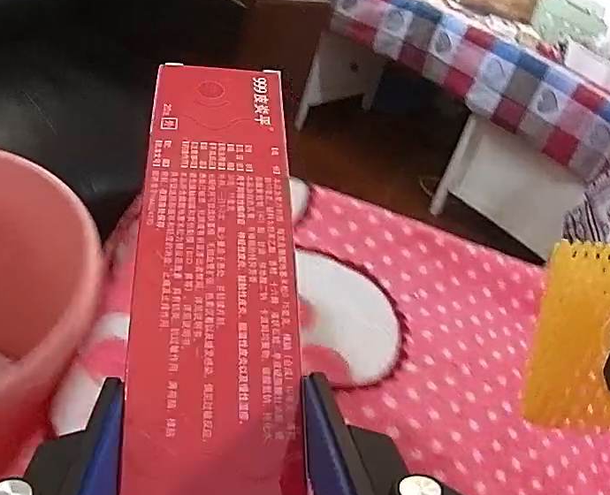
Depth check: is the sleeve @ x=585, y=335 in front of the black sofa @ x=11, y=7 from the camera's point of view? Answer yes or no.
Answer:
Yes.
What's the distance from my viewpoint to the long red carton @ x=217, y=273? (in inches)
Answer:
Its depth is about 5.1 in.
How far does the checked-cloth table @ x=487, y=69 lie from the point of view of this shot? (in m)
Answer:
It's roughly 1.231 m from the lens.
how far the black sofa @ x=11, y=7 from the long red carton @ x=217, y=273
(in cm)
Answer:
Roughly 98.8 cm in a straight line.
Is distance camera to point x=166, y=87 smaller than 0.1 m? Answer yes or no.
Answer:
No.
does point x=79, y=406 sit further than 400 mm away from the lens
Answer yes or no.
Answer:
No.
